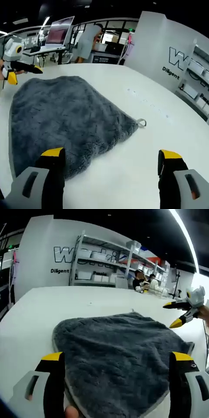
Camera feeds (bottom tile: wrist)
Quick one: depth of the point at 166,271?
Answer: 385.6 cm
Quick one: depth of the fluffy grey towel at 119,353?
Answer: 17.3 cm
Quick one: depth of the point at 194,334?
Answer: 30.1 cm
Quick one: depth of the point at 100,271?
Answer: 273.9 cm
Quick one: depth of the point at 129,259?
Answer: 228.8 cm
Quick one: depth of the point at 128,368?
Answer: 14.2 cm
